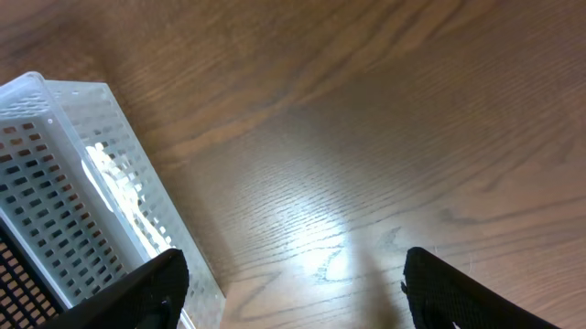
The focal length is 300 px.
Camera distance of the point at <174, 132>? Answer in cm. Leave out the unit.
34.1

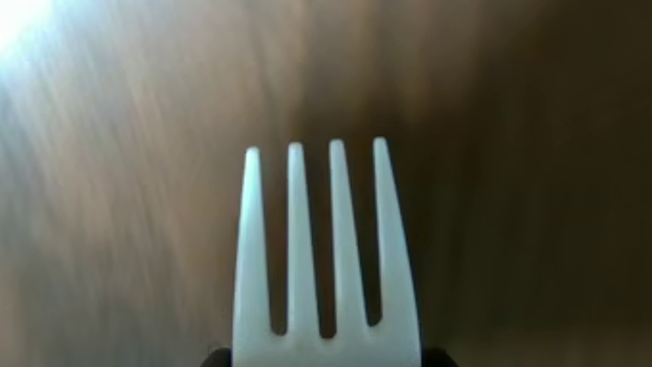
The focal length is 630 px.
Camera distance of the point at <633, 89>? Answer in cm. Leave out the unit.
8.5

